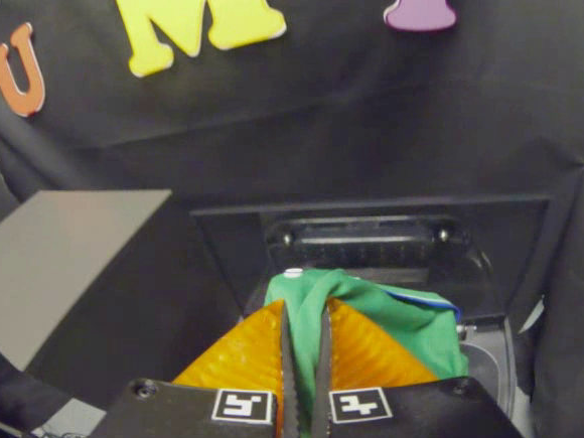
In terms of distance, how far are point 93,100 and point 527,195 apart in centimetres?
103.4

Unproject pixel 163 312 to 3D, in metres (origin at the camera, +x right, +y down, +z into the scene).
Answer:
(-0.160, 0.139, 0.369)

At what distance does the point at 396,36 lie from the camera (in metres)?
0.467

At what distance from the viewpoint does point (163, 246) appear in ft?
1.270

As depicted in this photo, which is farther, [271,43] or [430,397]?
[271,43]

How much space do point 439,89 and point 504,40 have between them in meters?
0.177

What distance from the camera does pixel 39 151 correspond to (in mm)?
771

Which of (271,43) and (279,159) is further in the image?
(279,159)

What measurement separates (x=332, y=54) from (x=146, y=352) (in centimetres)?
61.1

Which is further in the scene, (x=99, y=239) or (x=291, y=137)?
(x=291, y=137)

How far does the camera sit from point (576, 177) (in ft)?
1.546

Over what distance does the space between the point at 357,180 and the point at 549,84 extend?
0.475m

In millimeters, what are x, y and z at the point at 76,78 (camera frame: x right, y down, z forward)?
(-552, -371, 598)

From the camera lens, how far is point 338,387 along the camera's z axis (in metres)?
0.082

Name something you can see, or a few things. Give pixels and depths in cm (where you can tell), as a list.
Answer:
- booth wall (361, 110): 58.5 cm
- green garment (401, 321)
- washing machine (501, 371)
- flat grey panel (53, 260): 30.8 cm

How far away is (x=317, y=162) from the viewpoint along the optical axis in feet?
2.233

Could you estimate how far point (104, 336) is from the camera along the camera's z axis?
10.74 inches

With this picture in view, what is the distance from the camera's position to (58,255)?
1.039 ft
